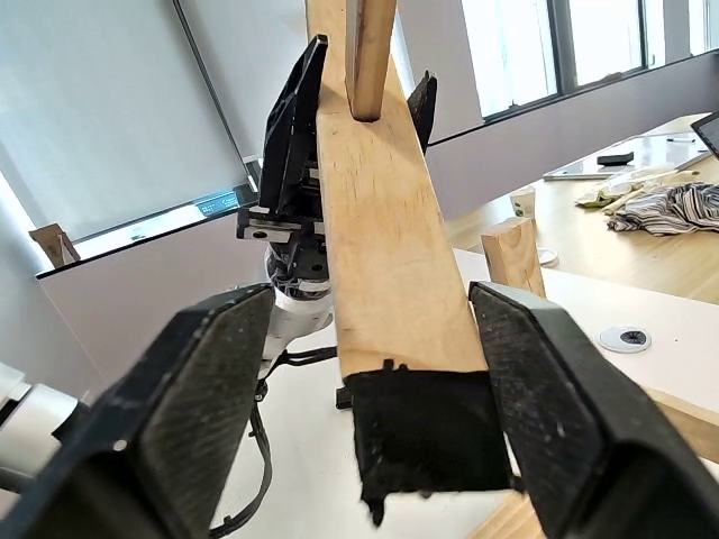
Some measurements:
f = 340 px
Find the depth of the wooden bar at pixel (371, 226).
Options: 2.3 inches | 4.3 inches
4.3 inches
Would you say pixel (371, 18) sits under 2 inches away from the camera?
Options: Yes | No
No
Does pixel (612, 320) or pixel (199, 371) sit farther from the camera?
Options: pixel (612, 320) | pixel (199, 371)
pixel (612, 320)
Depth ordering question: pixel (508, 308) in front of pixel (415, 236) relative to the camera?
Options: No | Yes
Yes
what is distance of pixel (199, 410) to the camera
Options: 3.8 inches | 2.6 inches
2.6 inches
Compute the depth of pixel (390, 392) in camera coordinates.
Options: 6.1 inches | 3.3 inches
3.3 inches
